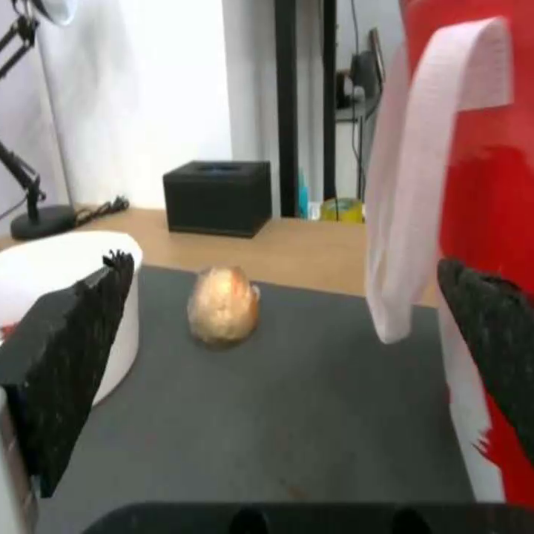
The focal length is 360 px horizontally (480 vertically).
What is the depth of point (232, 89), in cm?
80.6
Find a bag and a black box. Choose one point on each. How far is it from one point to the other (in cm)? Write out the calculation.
Bag: at (488, 171), depth ≈ 13.7 cm
Black box: at (213, 197), depth ≈ 72.2 cm
Offset in the image plane ≈ 18.4 cm
Depth offset = 72.2 - 13.7 = 58.5 cm
Total distance = √(offset in the image plane² + depth offset²) = √(18.4² + 58.5²) = 61.3 cm
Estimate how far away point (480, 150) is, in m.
0.137
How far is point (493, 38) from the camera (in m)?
0.121
